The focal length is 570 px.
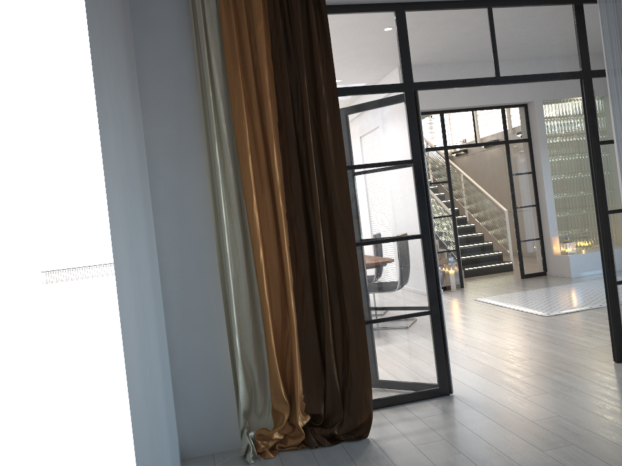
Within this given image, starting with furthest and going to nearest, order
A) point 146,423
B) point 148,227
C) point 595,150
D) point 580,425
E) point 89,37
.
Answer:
1. point 595,150
2. point 580,425
3. point 148,227
4. point 146,423
5. point 89,37

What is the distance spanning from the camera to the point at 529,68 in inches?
160

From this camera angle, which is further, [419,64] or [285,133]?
[419,64]

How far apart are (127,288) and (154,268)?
1.22 meters

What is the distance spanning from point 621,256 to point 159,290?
3298 mm

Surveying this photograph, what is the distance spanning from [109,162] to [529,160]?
8365mm

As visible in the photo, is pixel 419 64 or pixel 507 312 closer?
pixel 419 64

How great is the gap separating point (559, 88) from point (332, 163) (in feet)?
22.4

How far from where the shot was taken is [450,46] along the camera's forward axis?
155 inches

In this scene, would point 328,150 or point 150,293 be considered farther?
point 328,150

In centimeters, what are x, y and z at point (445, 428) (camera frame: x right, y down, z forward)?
(79, 114, 338)

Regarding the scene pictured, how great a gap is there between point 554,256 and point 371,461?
668 cm

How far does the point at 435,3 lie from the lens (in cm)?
391

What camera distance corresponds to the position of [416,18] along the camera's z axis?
3.90 m

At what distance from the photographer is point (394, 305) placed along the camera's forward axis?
3.87 m

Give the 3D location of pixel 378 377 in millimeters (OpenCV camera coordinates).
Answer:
(447, 959, 3843)

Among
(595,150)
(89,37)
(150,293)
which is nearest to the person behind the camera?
(89,37)

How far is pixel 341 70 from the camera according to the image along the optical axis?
12.4ft

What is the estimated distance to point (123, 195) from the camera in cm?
189

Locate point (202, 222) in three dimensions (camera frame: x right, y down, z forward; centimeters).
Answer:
(-64, -6, 339)

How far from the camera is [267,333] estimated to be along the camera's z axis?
10.9ft

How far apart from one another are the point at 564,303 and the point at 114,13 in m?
5.85

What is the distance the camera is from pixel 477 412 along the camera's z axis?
356 cm
